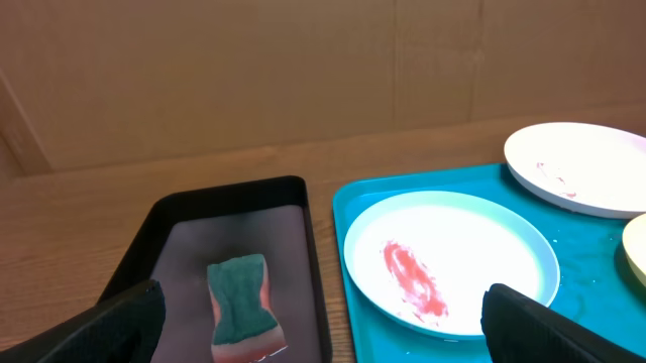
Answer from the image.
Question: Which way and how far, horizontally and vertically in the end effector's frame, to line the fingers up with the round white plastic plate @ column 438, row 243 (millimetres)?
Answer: right 117 and down 132

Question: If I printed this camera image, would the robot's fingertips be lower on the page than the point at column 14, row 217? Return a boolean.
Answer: true

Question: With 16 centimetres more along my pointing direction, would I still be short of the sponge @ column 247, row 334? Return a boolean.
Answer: false

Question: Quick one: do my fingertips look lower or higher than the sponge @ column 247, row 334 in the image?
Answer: higher

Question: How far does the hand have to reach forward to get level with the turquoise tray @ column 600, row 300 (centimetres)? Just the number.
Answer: 12.5

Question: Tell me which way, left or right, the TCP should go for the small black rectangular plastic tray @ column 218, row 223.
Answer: left

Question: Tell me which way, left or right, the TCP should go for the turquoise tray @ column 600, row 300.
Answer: right

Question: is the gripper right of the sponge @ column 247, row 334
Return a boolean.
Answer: true

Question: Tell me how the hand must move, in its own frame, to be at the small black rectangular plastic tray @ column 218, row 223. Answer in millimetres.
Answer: left 133, down 156 and forward 278

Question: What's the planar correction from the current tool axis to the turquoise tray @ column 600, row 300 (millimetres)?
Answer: right 225 and down 131

